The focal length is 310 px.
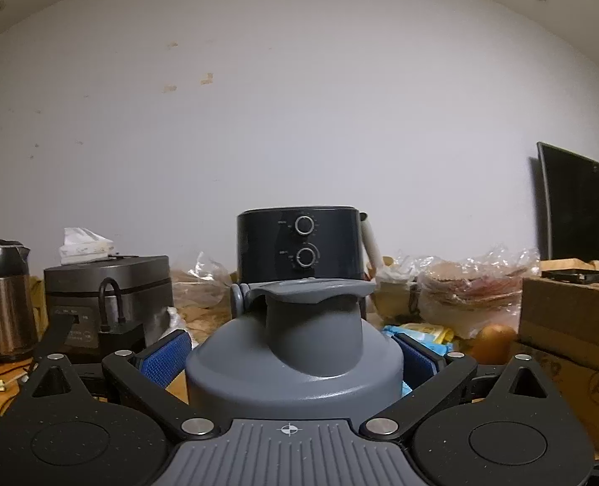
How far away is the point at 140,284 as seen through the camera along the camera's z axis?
53.0 centimetres

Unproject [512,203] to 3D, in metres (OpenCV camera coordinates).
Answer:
(0.936, -0.188, 1.129)

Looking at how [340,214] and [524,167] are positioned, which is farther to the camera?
[524,167]

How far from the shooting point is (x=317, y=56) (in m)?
1.04

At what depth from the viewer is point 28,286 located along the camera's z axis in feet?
1.68

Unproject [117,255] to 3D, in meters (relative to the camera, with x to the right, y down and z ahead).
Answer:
(-0.390, 0.023, 0.590)

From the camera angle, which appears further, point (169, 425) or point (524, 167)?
point (524, 167)

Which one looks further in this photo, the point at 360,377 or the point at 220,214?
the point at 220,214

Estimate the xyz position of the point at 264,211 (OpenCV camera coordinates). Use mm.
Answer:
(-64, -59, 577)

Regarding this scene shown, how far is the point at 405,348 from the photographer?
0.12 m

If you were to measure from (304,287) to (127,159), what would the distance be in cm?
110.8

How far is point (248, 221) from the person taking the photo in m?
0.59

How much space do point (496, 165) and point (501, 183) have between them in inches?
3.09

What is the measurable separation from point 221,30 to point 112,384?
51.48 inches

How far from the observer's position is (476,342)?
0.46m

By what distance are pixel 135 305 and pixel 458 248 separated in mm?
1085

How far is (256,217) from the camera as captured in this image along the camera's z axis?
1.911 ft

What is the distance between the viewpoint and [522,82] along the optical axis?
1.15 metres

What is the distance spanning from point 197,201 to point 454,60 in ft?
4.11

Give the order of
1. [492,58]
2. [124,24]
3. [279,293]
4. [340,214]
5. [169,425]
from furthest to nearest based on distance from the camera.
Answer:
[492,58] > [124,24] > [340,214] > [279,293] > [169,425]

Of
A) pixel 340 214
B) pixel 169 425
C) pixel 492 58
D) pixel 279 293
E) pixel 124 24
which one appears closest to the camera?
pixel 169 425

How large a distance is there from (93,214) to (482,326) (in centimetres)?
119.5

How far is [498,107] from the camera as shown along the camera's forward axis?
112.7 cm
